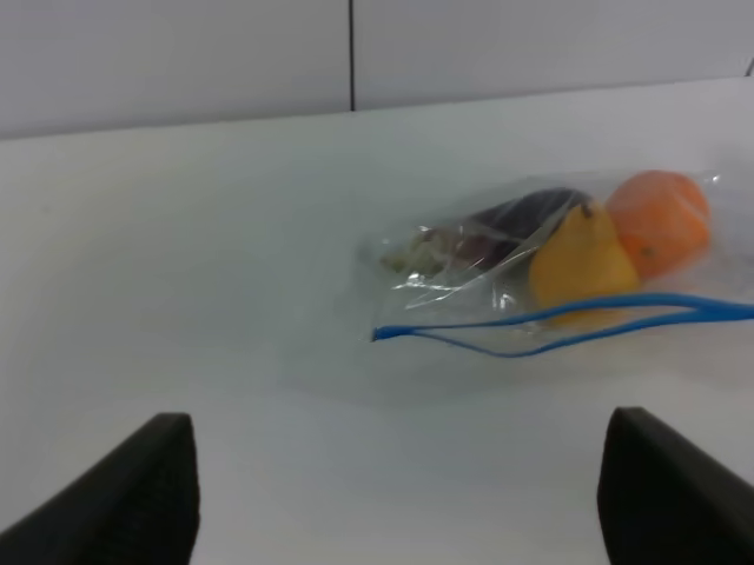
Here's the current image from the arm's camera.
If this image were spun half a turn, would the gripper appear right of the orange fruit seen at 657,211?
yes
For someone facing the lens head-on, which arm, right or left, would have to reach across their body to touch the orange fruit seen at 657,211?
right
